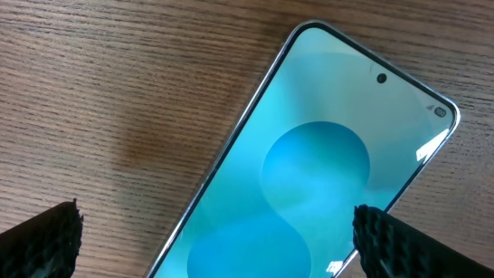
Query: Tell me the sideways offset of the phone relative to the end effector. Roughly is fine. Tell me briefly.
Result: For the phone: 5 centimeters to the right.
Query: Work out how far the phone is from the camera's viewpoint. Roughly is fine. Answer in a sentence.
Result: I'd estimate 11 centimeters.
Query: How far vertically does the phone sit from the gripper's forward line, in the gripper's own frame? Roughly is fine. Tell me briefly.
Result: Around 2 centimeters up, I think.
